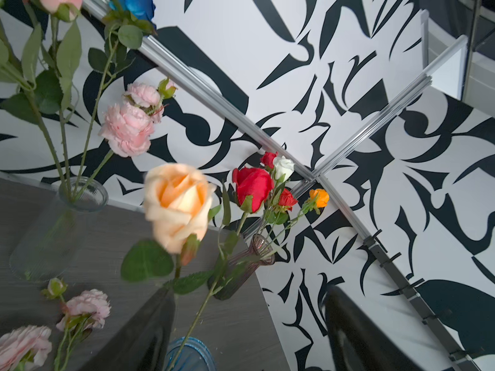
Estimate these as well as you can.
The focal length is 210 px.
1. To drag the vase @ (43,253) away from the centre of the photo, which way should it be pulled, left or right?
left
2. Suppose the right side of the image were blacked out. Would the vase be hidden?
no
